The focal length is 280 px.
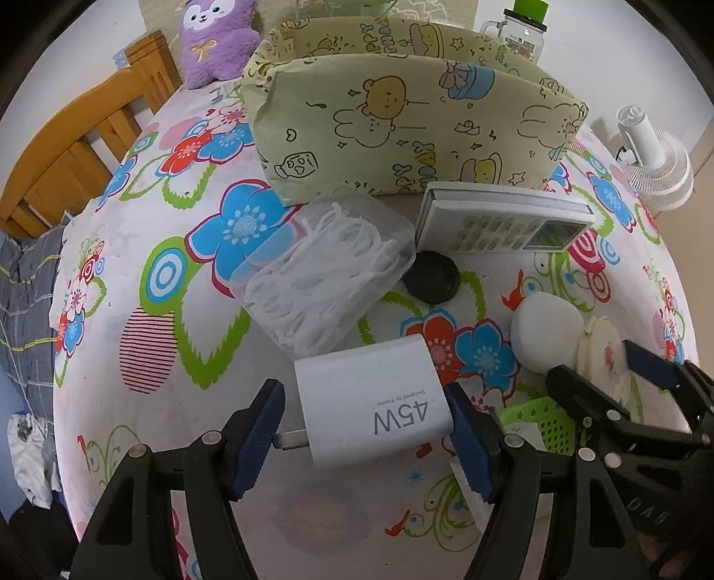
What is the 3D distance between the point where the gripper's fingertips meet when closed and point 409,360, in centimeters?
3.4

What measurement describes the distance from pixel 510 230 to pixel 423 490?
0.485ft

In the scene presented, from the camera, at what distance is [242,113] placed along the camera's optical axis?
0.719 feet

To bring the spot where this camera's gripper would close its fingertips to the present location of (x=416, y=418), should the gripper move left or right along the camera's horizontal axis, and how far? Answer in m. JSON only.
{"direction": "right", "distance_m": 0.021}

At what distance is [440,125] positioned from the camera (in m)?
0.111

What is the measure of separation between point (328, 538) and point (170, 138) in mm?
397

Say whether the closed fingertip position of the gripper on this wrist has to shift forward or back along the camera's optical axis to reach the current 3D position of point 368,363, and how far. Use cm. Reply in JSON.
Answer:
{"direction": "back", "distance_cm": 2.5}

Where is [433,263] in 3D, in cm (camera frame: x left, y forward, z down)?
(-4.1, 15.0, -2.8)

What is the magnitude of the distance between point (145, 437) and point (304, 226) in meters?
0.161

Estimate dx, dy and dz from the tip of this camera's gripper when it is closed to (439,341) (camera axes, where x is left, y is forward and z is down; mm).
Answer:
(-41, 8, -19)

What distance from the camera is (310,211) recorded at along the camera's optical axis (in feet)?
0.471

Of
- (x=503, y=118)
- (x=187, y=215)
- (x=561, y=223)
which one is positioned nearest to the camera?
(x=503, y=118)

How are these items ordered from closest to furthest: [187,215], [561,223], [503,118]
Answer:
1. [503,118]
2. [561,223]
3. [187,215]

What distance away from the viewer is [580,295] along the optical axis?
0.150 metres

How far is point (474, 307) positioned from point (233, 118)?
29.7 cm

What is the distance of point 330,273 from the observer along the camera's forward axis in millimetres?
129

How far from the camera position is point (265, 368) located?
13.4 cm

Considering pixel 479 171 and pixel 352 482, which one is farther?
pixel 479 171

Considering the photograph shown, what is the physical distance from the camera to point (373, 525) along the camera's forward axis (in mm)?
107

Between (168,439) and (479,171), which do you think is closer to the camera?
(168,439)

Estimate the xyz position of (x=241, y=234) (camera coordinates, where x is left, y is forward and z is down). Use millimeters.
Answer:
(77, 161, -50)

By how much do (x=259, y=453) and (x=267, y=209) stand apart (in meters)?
0.150

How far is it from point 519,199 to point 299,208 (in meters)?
0.134

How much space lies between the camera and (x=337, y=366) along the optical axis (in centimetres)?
10.5

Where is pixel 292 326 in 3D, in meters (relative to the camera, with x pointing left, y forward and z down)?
(0.031, 0.125, 0.007)

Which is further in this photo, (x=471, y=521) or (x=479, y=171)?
(x=479, y=171)

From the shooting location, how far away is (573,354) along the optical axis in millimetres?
120
